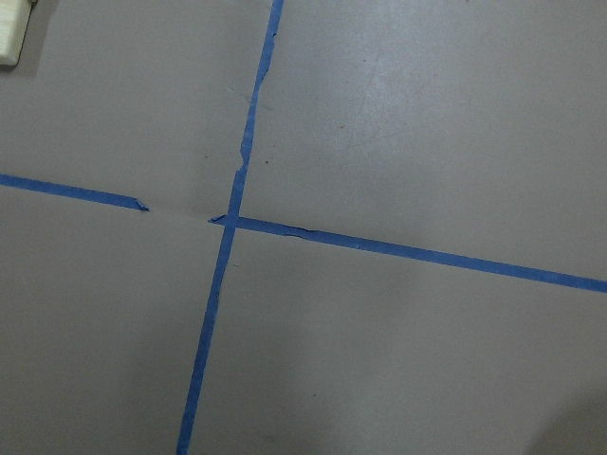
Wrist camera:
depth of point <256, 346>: 37.0 cm
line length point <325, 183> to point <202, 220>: 11.3 cm
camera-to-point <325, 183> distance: 38.9 cm
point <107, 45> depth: 40.6 cm
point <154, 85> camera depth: 40.0 cm
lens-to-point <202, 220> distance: 38.4 cm
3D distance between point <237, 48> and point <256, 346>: 26.9 cm
